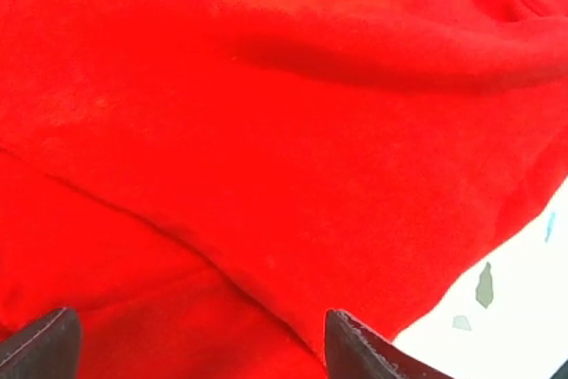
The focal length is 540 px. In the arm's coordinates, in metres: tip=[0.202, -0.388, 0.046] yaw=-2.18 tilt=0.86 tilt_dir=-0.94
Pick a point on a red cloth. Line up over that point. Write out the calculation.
Red cloth: pixel (203, 123)
Going straight down, the gripper lands at: (174, 305)
Offset right in the image ≈ 0.007 m
Offset up in the image ≈ 0.058 m
Image right, in the arm's axes = (cos(yaw), sin(yaw)) = (cos(-2.18), sin(-2.18)) = (-0.572, -0.820)
Image up, in the arm's axes = (-sin(yaw), cos(yaw)) = (0.820, -0.572)
Move = offset right × image right + offset up × image up = 0.007 × (-0.572, -0.820) + 0.058 × (0.820, -0.572) = (0.044, -0.039) m
Goal = tip + move = (0.202, -0.388) + (0.044, -0.039) = (0.246, -0.427) m
Length of the move = √(0.044² + (-0.039)²) = 0.059 m
Lined up already (within 0.02 m)? 0.059 ≥ 0.02, so no
